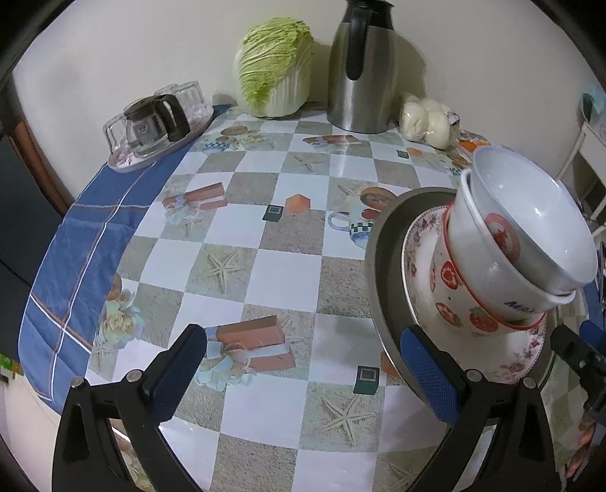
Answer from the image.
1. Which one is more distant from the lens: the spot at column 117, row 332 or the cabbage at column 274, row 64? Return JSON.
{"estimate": "cabbage at column 274, row 64"}
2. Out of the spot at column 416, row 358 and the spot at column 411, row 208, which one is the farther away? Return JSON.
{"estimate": "spot at column 411, row 208"}
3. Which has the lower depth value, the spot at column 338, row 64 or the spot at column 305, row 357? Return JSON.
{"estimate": "spot at column 305, row 357"}
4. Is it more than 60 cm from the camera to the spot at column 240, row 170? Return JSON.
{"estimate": false}
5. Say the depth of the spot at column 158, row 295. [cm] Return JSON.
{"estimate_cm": 21}
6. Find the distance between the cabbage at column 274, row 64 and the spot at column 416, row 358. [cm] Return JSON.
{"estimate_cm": 42}
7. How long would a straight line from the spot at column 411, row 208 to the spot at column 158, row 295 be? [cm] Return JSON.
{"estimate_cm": 27}
